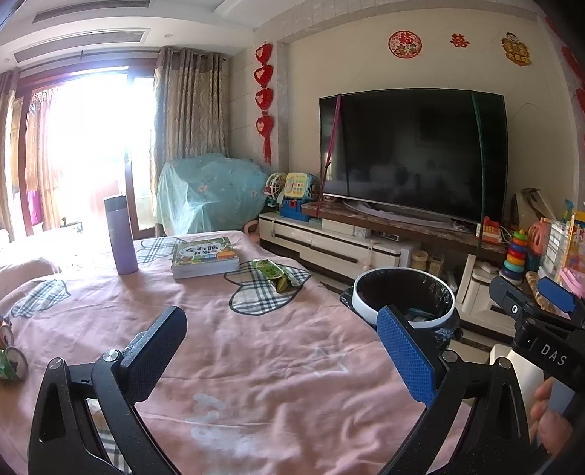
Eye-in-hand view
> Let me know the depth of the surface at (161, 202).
approximately 2041 mm
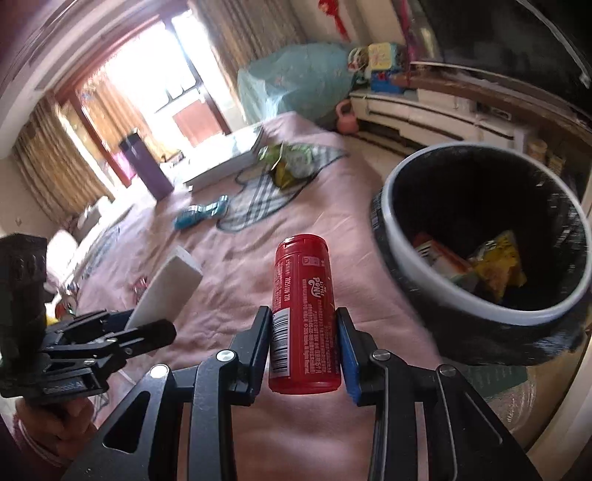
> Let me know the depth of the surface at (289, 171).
approximately 260 mm
